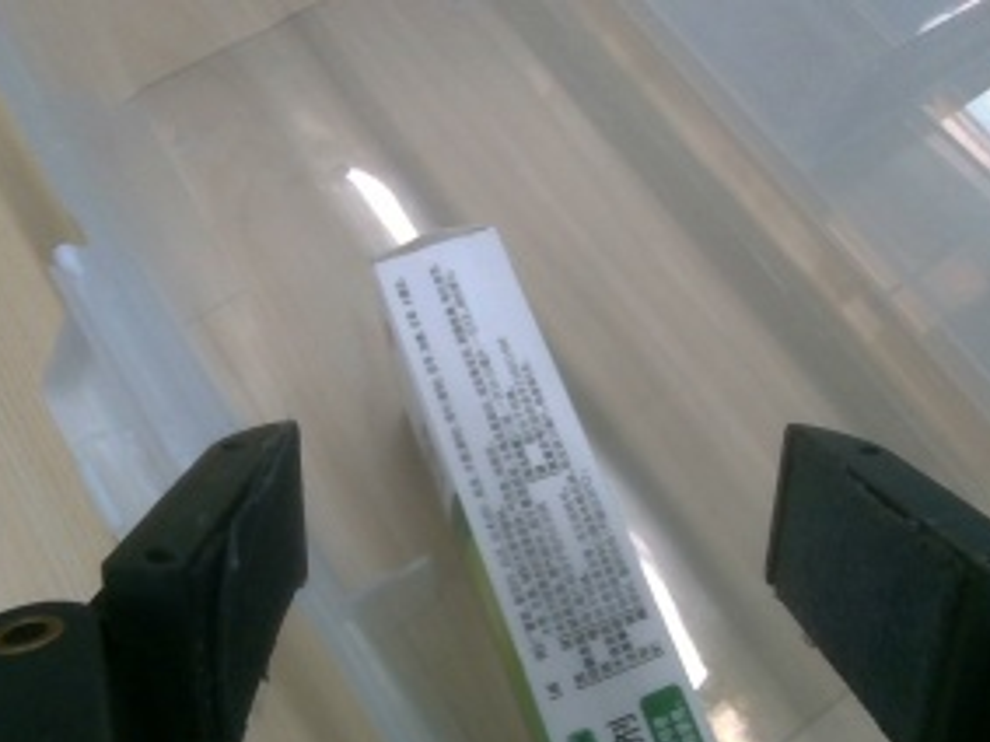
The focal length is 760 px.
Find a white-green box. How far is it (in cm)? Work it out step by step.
Location: (613, 705)
Edge pixels: (487, 578), (623, 521)
Apparent size = √((623 − 487)² + (578 − 521)²) = 147 px
Physical size ≈ 2.7 cm
Depth = focal length × physical size ÷ apparent size = 760 × 2.7 ÷ 147 = 14.0 cm
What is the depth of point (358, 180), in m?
0.27
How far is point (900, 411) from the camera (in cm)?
25.0
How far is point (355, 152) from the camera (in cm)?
27.4
